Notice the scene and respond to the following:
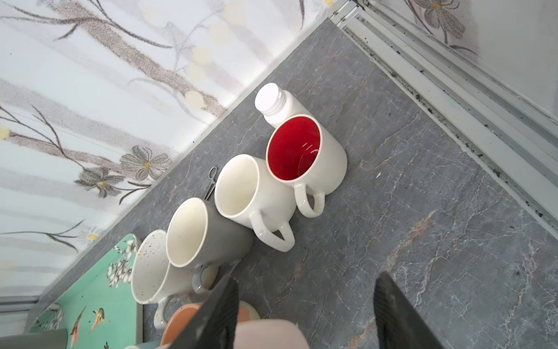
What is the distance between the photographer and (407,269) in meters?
0.28

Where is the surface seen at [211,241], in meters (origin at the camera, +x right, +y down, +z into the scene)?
(-0.081, 0.075, 0.338)

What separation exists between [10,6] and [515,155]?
0.68 metres

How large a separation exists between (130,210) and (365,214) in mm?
589

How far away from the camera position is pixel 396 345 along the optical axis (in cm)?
7.0

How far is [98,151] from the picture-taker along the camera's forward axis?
0.59 meters

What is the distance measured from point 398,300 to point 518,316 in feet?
0.77

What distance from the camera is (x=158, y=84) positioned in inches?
20.49

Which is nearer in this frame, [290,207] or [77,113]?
[290,207]

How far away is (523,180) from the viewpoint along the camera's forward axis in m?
0.24

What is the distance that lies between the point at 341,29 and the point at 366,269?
0.39 m

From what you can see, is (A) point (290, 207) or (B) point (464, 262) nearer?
(B) point (464, 262)

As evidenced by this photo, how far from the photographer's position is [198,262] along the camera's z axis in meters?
0.34

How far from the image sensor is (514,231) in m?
0.23

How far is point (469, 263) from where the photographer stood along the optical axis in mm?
243

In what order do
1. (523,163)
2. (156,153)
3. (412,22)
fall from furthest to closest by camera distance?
1. (156,153)
2. (412,22)
3. (523,163)

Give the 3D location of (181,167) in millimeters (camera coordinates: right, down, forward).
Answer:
(-216, -18, 603)
